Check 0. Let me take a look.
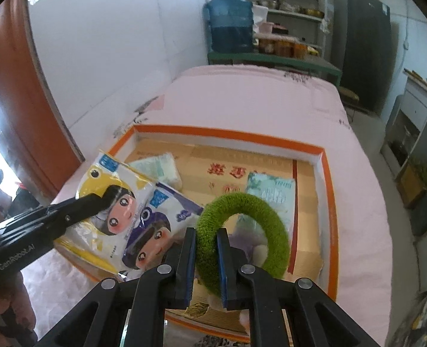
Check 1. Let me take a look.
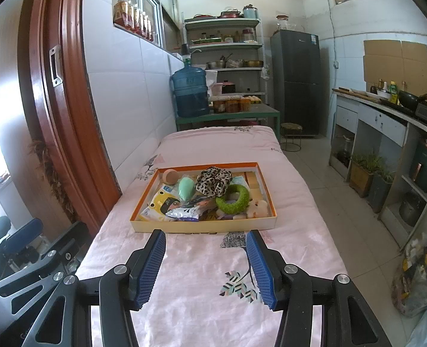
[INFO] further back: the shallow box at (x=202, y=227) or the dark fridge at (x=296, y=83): The dark fridge
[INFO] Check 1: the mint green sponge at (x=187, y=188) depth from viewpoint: 40.3 centimetres
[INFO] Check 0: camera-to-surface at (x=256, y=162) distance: 24.7 centimetres
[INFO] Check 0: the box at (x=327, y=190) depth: 18.3 centimetres
